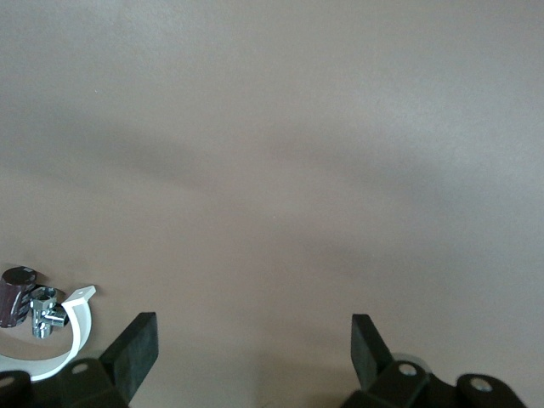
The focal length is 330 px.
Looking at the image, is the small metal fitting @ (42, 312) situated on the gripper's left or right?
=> Left.
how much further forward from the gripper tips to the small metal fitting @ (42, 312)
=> Around 18.6 centimeters.
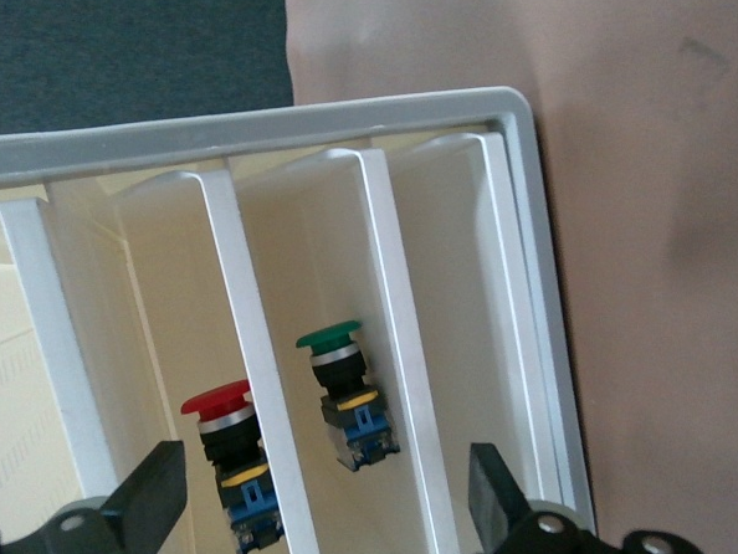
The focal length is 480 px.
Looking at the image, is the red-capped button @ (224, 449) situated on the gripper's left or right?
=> Left.
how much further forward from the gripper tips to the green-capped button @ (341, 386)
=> Around 10.1 centimeters.
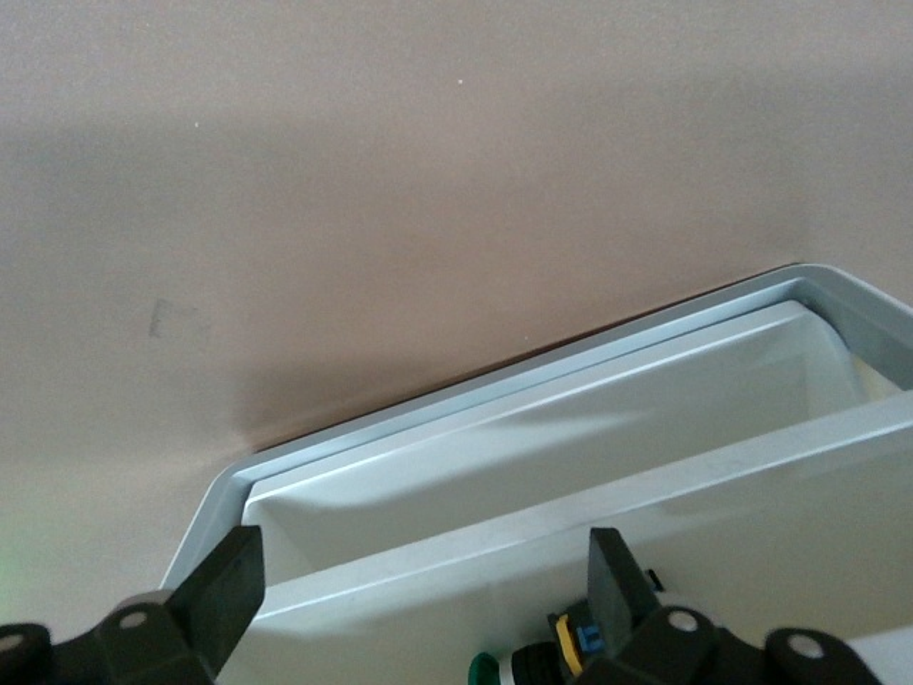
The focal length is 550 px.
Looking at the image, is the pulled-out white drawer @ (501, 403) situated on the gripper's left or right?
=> Right.
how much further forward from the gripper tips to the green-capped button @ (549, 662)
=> Around 2.2 centimeters.
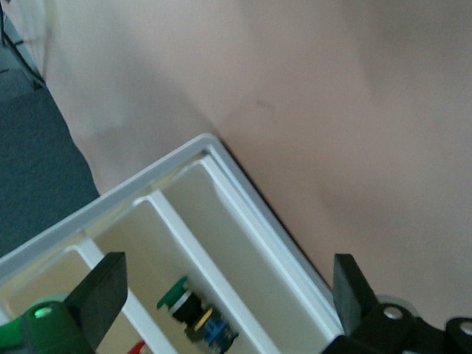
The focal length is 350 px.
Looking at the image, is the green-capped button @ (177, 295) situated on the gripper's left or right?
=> Left.
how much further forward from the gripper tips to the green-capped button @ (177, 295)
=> Around 16.6 centimeters.
